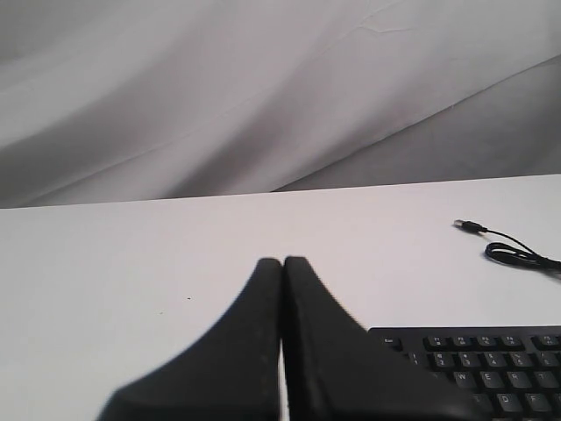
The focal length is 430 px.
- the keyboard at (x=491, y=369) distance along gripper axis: 13cm
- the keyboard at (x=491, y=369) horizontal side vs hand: right
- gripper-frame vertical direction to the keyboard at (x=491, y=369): down
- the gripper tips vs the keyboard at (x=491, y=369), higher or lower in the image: higher
